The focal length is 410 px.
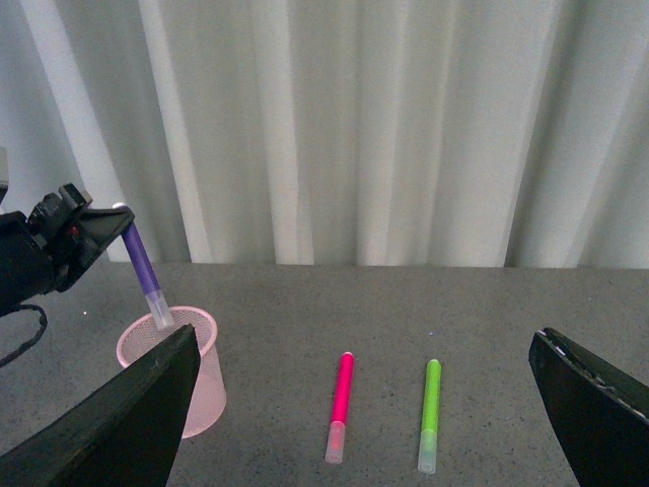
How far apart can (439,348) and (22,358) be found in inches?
20.12

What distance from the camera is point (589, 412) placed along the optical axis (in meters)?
0.080

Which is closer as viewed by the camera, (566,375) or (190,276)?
(566,375)

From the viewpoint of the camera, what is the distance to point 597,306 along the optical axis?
0.554 m

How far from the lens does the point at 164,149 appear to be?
0.621 meters

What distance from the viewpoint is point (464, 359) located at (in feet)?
1.549

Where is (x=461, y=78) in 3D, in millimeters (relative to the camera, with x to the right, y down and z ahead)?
(185, -229, 541)

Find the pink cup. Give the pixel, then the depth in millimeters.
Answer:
[211,378], 364 millimeters

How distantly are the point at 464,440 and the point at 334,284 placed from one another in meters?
0.289

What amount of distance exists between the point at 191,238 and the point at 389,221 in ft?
1.054

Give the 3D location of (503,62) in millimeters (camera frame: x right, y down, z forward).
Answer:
(224, -234, 503)

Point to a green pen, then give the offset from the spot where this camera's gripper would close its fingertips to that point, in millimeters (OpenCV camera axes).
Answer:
[429, 410], offset (96, 138, 298)

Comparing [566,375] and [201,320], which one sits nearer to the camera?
[566,375]

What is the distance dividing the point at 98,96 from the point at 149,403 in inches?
23.47

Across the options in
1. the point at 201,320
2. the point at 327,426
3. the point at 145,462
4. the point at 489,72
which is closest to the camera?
the point at 145,462

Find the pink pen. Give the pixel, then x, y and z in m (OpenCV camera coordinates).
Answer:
(341,398), at (0.017, 0.153, 0.412)

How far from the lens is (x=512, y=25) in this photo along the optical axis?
0.480 metres

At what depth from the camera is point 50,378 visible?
0.462 meters

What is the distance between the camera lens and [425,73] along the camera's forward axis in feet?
1.762

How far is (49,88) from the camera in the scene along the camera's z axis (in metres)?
0.574
